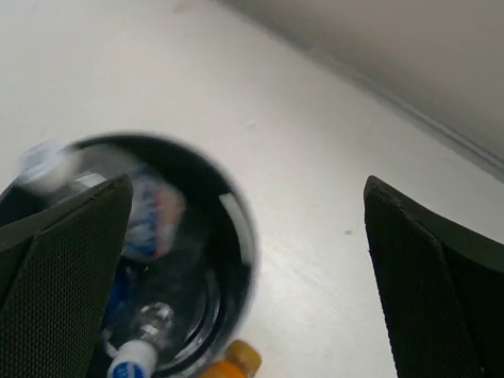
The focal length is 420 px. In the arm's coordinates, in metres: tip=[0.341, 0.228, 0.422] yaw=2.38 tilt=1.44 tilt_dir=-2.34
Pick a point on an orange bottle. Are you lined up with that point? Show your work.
Orange bottle: at (232, 372)
Spot straight below the gripper: (230, 294)
Gap right in the picture ≈ 0.009 m
Gap up in the picture ≈ -0.045 m
Picture right, in the arm's axes = (cos(yaw), sin(yaw)) = (cos(2.38), sin(2.38)) = (-0.724, 0.690)
Picture up, in the arm's axes = (-sin(yaw), cos(yaw)) = (-0.690, -0.724)
Move = gap right × picture right + gap up × picture up = 0.009 × (-0.724, 0.690) + (-0.045) × (-0.690, -0.724) = (0.025, 0.039) m
Target = tip + move = (0.341, 0.228) + (0.025, 0.039) = (0.366, 0.267) m
Distance to move = √(0.025² + 0.039²) = 0.046 m
Lined up (within 0.02 m)? 0.046 ≥ 0.02, so no
